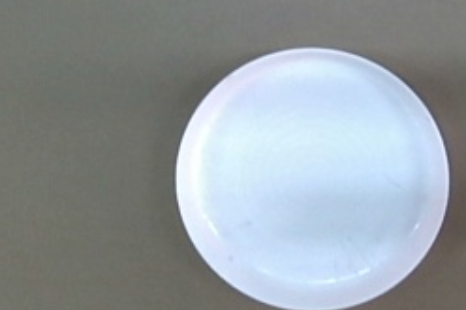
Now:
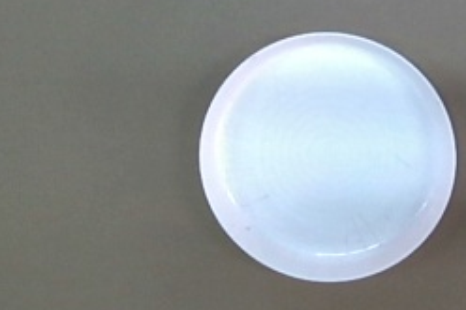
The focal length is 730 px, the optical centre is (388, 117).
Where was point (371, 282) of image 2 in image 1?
[363, 309]
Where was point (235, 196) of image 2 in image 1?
[216, 224]
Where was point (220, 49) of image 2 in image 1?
[194, 69]
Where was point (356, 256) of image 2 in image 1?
[346, 282]
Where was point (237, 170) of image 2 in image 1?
[217, 196]
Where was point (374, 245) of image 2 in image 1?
[366, 269]
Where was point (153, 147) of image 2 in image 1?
[125, 175]
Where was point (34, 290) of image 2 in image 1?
out of view
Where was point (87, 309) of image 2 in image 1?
out of view
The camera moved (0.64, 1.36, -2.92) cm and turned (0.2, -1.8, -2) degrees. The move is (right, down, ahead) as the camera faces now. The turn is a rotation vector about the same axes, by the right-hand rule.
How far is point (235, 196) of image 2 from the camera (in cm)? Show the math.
In image 1: (216, 224)
Lens distortion: small
With the camera's turn undone = (216, 224) rotated by (-0.2, 1.8, 2) degrees = (236, 220)
Disparity in y = 220 - 196 = 24 px
Pixels from centre = 220 - 117 = 103 px
Depth = (focal length · move down - pixels from centre · move ahead) / disparity = (730 · 1.36 - 103 · (-2.92)) / 24 = (992.8 - (-300.76)) / 24 = 1293.56 / 24 = 53.9 cm
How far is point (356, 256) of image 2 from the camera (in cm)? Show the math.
In image 1: (346, 282)
Lens distortion: small
With the camera's turn undone = (346, 282) rotated by (-0.2, 1.8, 2) degrees = (363, 283)
Disparity in y = 283 - 256 = 27 px
Pixels from centre = 283 - 117 = 166 px
Depth = (focal length · move down - pixels from centre · move ahead) / disparity = (730 · 1.36 - 166 · (-2.92)) / 27 = (992.8 - (-484.72)) / 27 = 1477.52 / 27 = 54.7 cm
